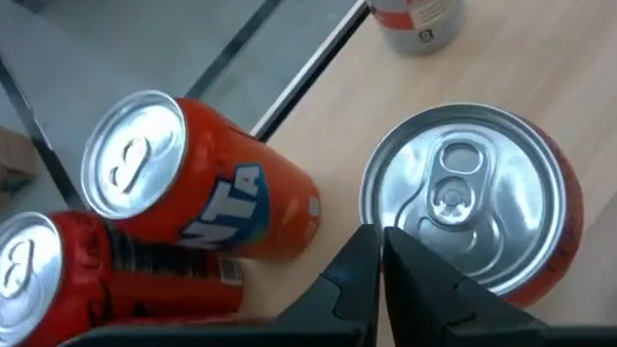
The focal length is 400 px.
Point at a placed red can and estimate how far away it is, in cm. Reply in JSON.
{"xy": [194, 188], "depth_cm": 15.2}
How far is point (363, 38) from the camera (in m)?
0.281
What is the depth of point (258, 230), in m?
0.193
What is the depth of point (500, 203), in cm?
10.6
